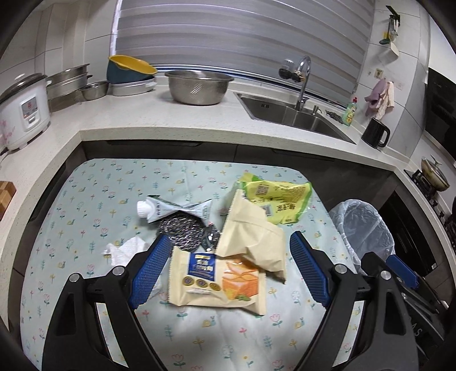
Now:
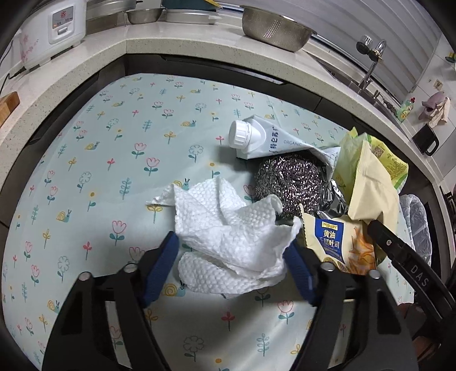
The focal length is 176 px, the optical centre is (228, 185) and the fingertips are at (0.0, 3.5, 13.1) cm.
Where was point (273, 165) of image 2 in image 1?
[163, 224]
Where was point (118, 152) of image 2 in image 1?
[86, 226]
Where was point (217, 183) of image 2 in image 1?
[136, 239]
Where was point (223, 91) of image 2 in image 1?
[149, 167]
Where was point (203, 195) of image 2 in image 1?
[128, 247]
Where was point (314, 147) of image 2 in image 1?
[180, 209]
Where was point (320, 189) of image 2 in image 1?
[199, 233]
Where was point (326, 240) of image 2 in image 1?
[198, 266]
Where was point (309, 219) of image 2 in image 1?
[185, 254]
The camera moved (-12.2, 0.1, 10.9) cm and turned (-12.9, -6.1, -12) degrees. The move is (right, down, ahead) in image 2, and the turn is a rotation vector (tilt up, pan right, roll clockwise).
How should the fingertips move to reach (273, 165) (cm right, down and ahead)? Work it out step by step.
Same point in image 1: (163, 224)
Lens distortion: too large to triangulate
Depth by eye ≈ 16.1 cm
Right of the camera = (x - centre x) * depth / focal length = (273 - 228) * 16.1 / 176 = 4.1 cm
Down from the camera = (y - centre y) * depth / focal length = (165 - 185) * 16.1 / 176 = -1.8 cm
From the fingertips = (right, down, depth) - fingertips = (4.1, -1.8, 16.1) - (0.0, 3.5, 13.1) = (4.1, -5.3, 3.0) cm
Would closing now pinch that exact spot? no
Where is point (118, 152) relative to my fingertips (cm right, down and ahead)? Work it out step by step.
Same point in image 1: (86, 226)
Lens distortion: too large to triangulate
Depth by eye ≈ 17.4 cm
Right of the camera ≈ -12.8 cm
Down from the camera ≈ -3.8 cm
From the fingertips = (right, down, depth) - fingertips = (-12.8, -3.8, 17.4) - (0.0, 3.5, 13.1) = (-12.8, -7.3, 4.3) cm
Would closing now pinch that exact spot? no
